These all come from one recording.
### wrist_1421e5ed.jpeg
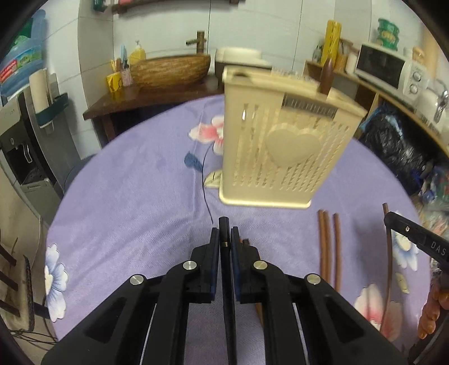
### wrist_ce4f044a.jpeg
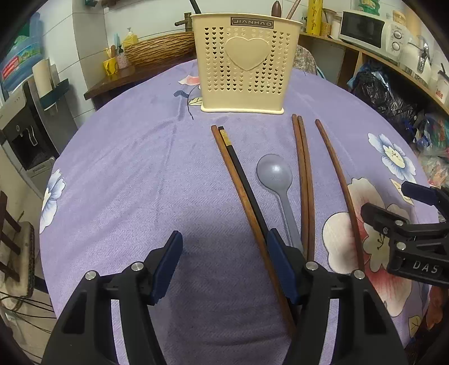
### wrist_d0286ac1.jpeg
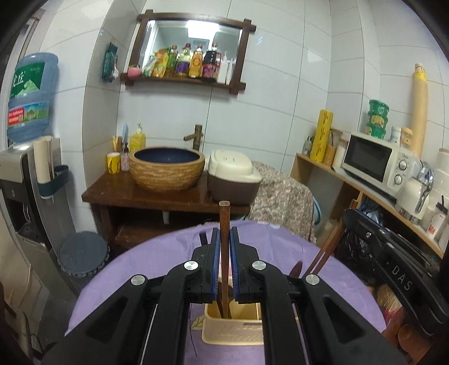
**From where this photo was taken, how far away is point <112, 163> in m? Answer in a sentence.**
The depth is 0.814 metres.

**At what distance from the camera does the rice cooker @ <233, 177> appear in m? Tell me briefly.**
0.655 metres or so.

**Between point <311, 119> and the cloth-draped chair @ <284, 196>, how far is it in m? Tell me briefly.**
Close to 0.768 metres.

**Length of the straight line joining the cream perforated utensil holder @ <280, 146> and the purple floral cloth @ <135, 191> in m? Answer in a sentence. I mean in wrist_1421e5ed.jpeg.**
I'd say 0.200 metres.

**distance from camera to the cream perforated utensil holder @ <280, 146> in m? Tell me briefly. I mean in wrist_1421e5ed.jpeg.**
Approximately 0.152 metres.

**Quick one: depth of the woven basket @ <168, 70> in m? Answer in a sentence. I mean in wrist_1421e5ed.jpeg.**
Its depth is about 0.518 metres.

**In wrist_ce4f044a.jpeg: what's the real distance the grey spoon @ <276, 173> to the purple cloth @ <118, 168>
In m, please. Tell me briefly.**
0.175 metres

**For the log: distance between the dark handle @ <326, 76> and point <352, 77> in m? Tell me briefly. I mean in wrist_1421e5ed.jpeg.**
roughly 0.827 metres

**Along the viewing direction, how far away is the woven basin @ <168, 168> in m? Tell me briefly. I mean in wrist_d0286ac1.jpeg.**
0.656 metres from the camera.

